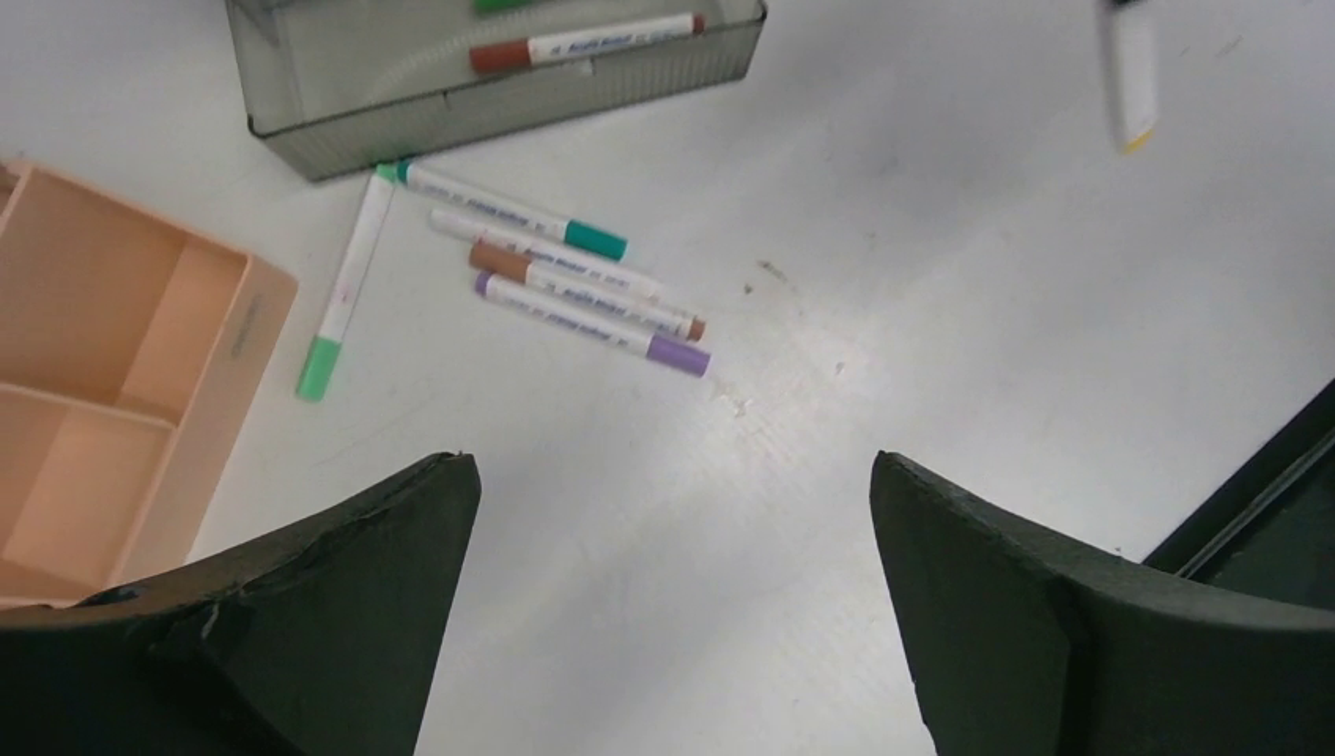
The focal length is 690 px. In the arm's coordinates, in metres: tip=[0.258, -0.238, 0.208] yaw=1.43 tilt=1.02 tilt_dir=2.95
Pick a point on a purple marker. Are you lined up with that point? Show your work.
Purple marker: pixel (655, 347)
Going straight down, the gripper lands at: (645, 478)
Error right in the image ≈ 0.004 m
Error up in the image ≈ 0.064 m
Image right, in the arm's axes = (cos(yaw), sin(yaw)) = (cos(1.43), sin(1.43)) = (0.140, 0.990)
Image up, in the arm's axes = (-sin(yaw), cos(yaw)) = (-0.990, 0.140)
Move = error right × image right + error up × image up = 0.004 × (0.140, 0.990) + 0.064 × (-0.990, 0.140) = (-0.063, 0.013) m
Target = tip + move = (0.258, -0.238) + (-0.063, 0.013) = (0.195, -0.225) m
Distance to move = √((-0.063)² + 0.013²) = 0.064 m
Lined up (within 0.02 m)? 0.064 ≥ 0.02, so no
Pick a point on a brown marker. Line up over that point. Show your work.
Brown marker: pixel (498, 260)
Going straight down, the gripper lands at: (645, 478)
Error right in the image ≈ -0.075 m
Error up in the image ≈ 0.108 m
Image right, in the arm's axes = (cos(yaw), sin(yaw)) = (cos(1.43), sin(1.43)) = (0.140, 0.990)
Image up, in the arm's axes = (-sin(yaw), cos(yaw)) = (-0.990, 0.140)
Move = error right × image right + error up × image up = -0.075 × (0.140, 0.990) + 0.108 × (-0.990, 0.140) = (-0.117, -0.059) m
Target = tip + move = (0.258, -0.238) + (-0.117, -0.059) = (0.141, -0.297) m
Distance to move = √((-0.117)² + (-0.059)²) = 0.131 m
Already lined up (within 0.02 m)? 0.131 ≥ 0.02, so no
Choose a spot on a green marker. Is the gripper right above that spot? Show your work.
Green marker: pixel (326, 345)
Going straight down, the gripper lands at: (645, 478)
Error right in the image ≈ -0.156 m
Error up in the image ≈ 0.063 m
Image right, in the arm's axes = (cos(yaw), sin(yaw)) = (cos(1.43), sin(1.43)) = (0.140, 0.990)
Image up, in the arm's axes = (-sin(yaw), cos(yaw)) = (-0.990, 0.140)
Move = error right × image right + error up × image up = -0.156 × (0.140, 0.990) + 0.063 × (-0.990, 0.140) = (-0.084, -0.146) m
Target = tip + move = (0.258, -0.238) + (-0.084, -0.146) = (0.174, -0.384) m
Distance to move = √((-0.084)² + (-0.146)²) = 0.168 m
Lined up (within 0.02 m)? 0.168 ≥ 0.02, so no
